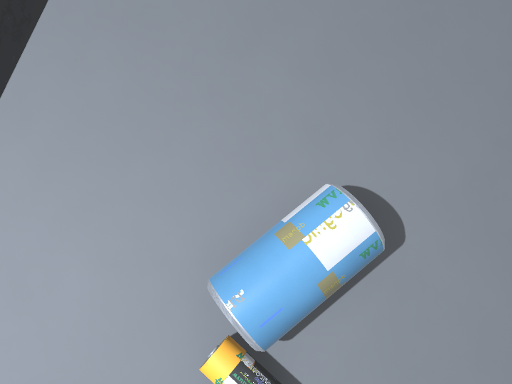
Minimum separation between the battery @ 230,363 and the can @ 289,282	0.008 m
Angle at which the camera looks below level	80°
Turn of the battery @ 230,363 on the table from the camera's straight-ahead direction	48°
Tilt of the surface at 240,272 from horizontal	42°
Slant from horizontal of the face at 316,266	14°
